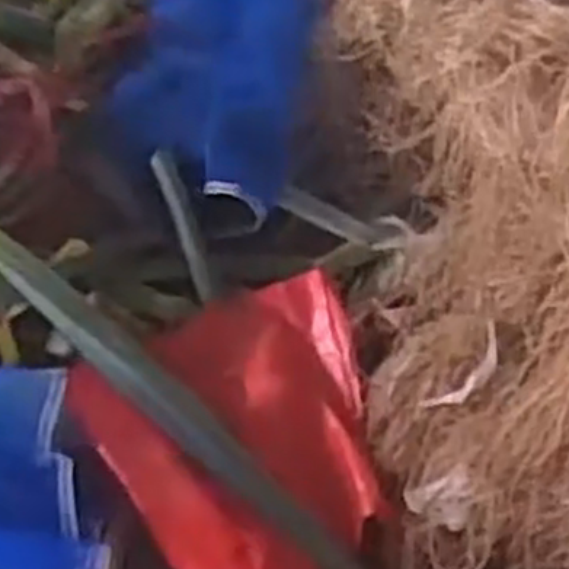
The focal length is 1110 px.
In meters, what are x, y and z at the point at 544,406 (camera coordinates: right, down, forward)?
(0.135, 0.063, 0.564)

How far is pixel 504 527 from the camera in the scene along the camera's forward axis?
0.59 meters

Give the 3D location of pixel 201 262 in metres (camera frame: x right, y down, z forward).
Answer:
(-0.059, -0.014, 0.834)

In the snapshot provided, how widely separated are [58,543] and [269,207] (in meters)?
0.29

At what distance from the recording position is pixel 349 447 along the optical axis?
28.06 inches

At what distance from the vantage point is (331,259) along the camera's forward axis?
2.727 ft

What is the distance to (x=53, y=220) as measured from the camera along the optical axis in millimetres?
867

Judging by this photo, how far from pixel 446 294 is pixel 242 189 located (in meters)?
0.18

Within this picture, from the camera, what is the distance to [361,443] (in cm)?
71.4

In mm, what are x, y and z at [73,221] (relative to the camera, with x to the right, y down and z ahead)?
(-155, -44, 870)

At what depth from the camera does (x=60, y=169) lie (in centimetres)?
90.5

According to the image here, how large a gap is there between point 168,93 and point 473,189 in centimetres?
34.5

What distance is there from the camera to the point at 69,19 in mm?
978

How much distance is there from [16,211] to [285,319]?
228 mm

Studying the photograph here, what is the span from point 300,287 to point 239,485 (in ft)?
0.50

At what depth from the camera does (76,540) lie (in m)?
0.71

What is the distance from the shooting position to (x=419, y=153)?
821 millimetres
